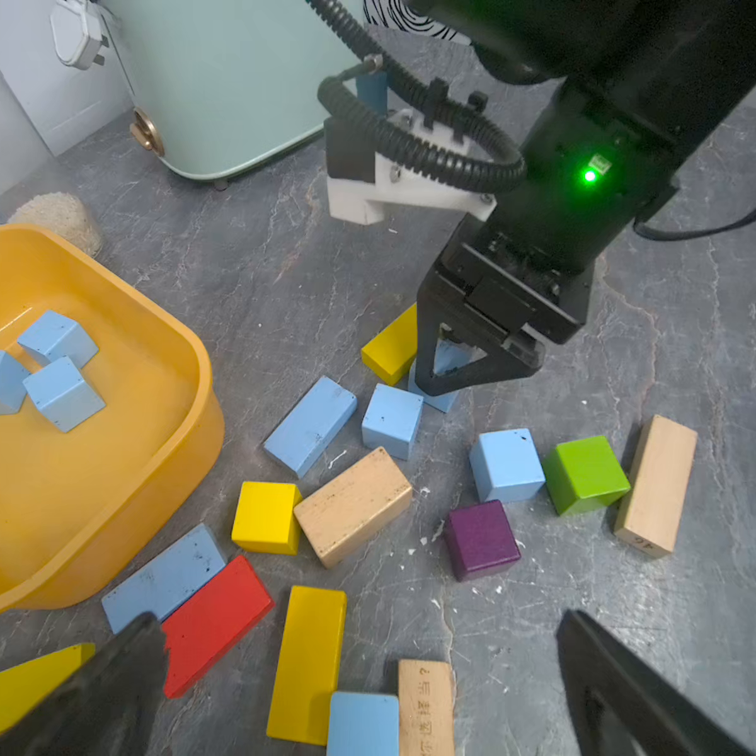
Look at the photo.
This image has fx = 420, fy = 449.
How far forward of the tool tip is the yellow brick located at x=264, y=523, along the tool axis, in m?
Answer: About 0.104 m, forward only.
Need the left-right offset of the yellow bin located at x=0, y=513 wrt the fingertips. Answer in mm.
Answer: Should be 221 mm to the left.
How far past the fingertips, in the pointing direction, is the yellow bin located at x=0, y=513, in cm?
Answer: The yellow bin located at x=0, y=513 is 13.5 cm ahead.
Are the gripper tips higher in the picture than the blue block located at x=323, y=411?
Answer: No.
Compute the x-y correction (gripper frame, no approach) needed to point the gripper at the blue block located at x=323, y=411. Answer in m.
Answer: In the end effector's frame, pointing the fingers straight at the blue block located at x=323, y=411 calls for a shift of 0.023 m to the left and 0.051 m down.
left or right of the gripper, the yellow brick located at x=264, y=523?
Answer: Left.
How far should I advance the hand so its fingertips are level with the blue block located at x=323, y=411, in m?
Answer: The blue block located at x=323, y=411: 0.172 m.
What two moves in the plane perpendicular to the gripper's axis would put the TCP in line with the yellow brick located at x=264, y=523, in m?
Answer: The sideways and vertical offset from the gripper's axis to the yellow brick located at x=264, y=523 is 0.050 m to the left and 0.075 m down.
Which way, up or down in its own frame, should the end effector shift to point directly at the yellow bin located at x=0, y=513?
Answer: In the end effector's frame, the vertical direction toward the yellow bin located at x=0, y=513 is down.
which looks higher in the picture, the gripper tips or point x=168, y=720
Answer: In the picture, the gripper tips appear higher than point x=168, y=720.
